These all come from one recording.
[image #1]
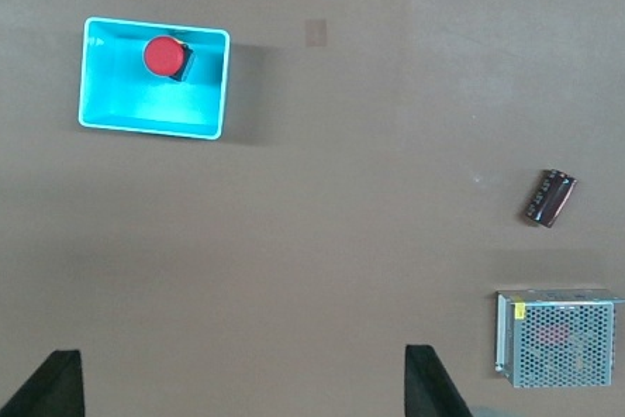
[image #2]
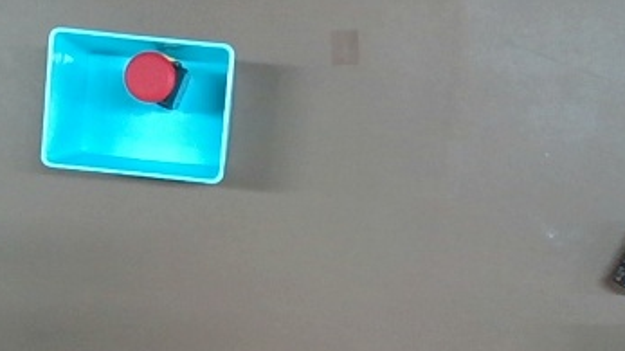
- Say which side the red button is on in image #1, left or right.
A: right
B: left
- B
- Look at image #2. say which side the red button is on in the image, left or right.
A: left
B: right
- A
